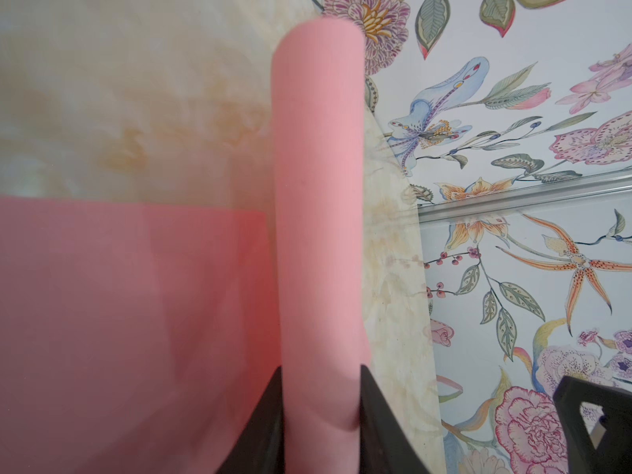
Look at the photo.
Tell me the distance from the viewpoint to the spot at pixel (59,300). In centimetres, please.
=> 6.2 centimetres
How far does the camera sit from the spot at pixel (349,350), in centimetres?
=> 7.0 centimetres
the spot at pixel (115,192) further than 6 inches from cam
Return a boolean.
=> false
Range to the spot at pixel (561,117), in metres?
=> 0.341 metres
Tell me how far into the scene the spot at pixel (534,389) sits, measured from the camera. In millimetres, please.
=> 486 millimetres
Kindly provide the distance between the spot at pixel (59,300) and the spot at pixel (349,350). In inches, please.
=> 2.7 inches
